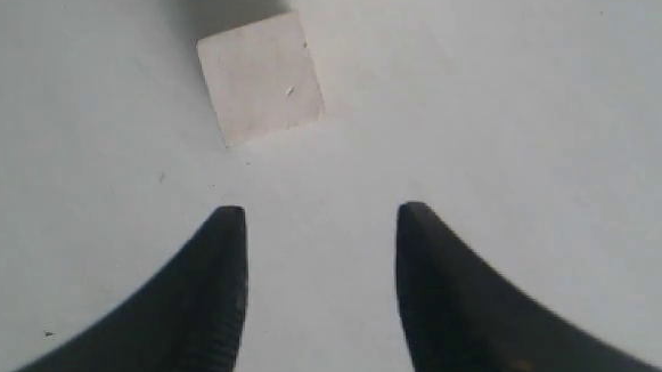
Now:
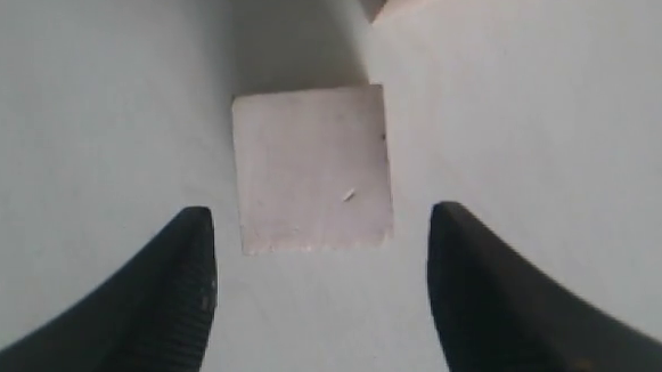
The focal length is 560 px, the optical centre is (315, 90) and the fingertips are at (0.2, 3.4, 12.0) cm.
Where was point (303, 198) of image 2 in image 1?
[258, 100]
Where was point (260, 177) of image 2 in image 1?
[225, 92]
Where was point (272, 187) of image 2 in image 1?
[235, 97]
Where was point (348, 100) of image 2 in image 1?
[275, 26]
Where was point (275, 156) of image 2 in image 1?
[233, 75]
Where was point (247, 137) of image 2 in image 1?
[211, 66]
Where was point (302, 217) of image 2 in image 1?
[260, 113]
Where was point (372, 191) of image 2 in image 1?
[304, 84]
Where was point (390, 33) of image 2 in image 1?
out of view
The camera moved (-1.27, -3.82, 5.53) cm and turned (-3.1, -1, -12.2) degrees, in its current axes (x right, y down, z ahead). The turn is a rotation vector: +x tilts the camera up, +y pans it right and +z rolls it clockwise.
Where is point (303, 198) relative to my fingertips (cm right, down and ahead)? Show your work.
Match in image 1: (258, 100)
Lens distortion: small
Without the rotation = (258, 100) rotated by (3.1, 1, 12.2) degrees = (270, 59)
Parallax in y = 59 - 198 = -139 px
Pixels from centre = 59 - 90 = -31 px
Depth = (focal length * move down - pixels from centre * move ahead) / parallax = (560 * (-3.82) - (-31) * 5.53) / (-139) = (-2139.2 - (-171.43)) / (-139) = -1967.77 / (-139) = 14.2 cm
Right of the camera = (x - centre x) * depth / focal length = (303 - 315) * 14.2 / 560 = -0.3 cm
Down from the camera = (y - centre y) * depth / focal length = (198 - 90) * 14.2 / 560 = 2.7 cm
Offset = (right, down, depth) - fingertips = (-0.3, 2.7, 14.2) - (0.2, 3.4, 12.0) = (-0.5, -0.7, 2.2) cm
If I closed now, would that point be between the fingertips? no
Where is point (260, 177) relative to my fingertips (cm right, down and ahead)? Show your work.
Match in image 1: (225, 92)
Lens distortion: small
Without the rotation = (225, 92) rotated by (3.1, 1, 12.2) degrees = (240, 44)
Parallax in y = 44 - 177 = -133 px
Pixels from centre = 44 - 90 = -46 px
Depth = (focal length * move down - pixels from centre * move ahead) / parallax = (560 * (-3.82) - (-46) * 5.53) / (-133) = (-2139.2 - (-254.38)) / (-133) = -1884.82 / (-133) = 14.2 cm
Right of the camera = (x - centre x) * depth / focal length = (260 - 315) * 14.2 / 560 = -1.4 cm
Down from the camera = (y - centre y) * depth / focal length = (177 - 90) * 14.2 / 560 = 2.2 cm
Offset = (right, down, depth) - fingertips = (-1.4, 2.2, 14.2) - (0.2, 3.4, 12.0) = (-1.6, -1.2, 2.2) cm
If I closed now, would that point be between the fingertips? no
